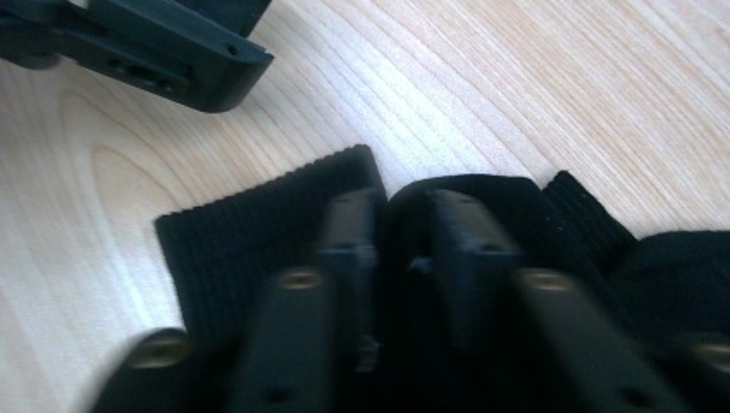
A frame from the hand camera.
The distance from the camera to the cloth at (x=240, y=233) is 11 cm.
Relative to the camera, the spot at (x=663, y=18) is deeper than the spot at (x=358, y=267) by 8 cm.
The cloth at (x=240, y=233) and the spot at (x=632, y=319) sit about 11 cm from each other.
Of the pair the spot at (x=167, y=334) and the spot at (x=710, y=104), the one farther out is the spot at (x=710, y=104).
